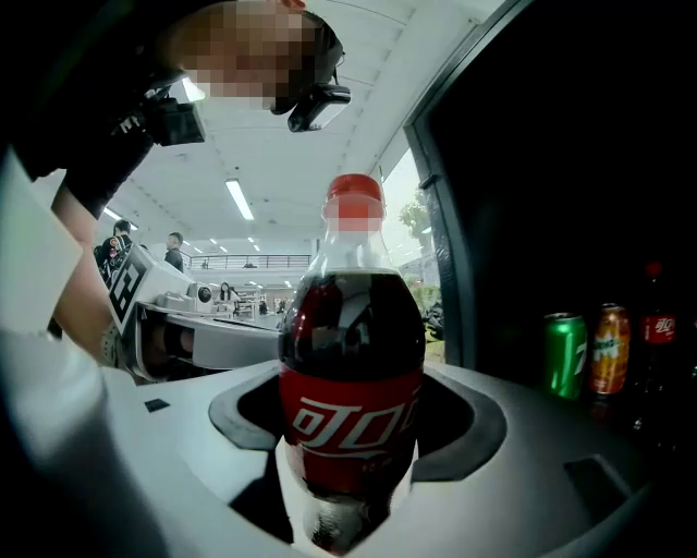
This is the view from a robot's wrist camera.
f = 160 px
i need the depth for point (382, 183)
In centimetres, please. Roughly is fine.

Roughly 169 cm.

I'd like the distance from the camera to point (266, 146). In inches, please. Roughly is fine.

Close to 63 in.

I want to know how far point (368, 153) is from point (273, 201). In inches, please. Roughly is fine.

I get 76 in.

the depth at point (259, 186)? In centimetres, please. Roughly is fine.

Roughly 229 cm.

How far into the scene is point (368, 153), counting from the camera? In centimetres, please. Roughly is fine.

Somewhere near 168 cm.

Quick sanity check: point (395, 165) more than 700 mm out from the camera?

yes

